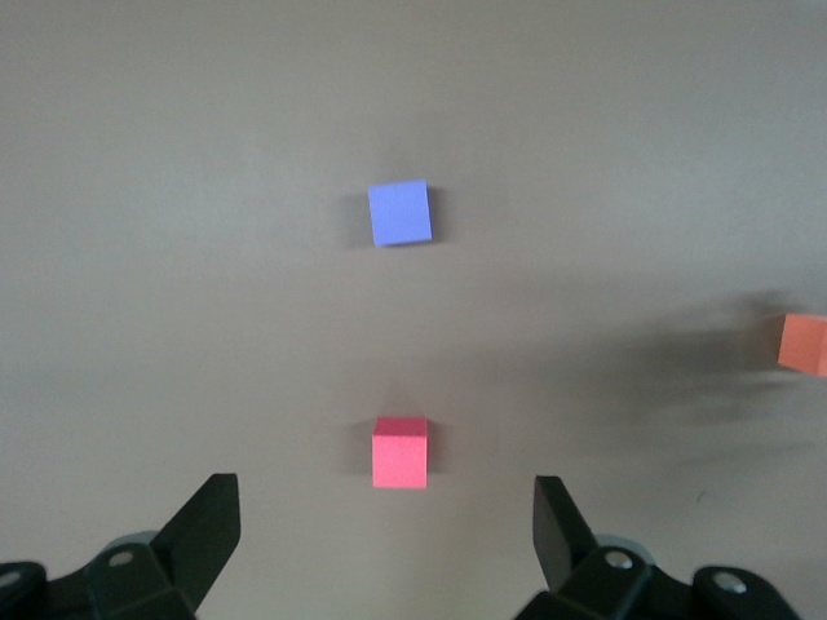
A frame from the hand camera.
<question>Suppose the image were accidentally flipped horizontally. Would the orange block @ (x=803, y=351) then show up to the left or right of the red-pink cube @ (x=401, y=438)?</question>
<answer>left</answer>
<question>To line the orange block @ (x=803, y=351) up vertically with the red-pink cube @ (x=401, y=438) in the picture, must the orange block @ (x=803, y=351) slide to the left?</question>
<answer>yes</answer>
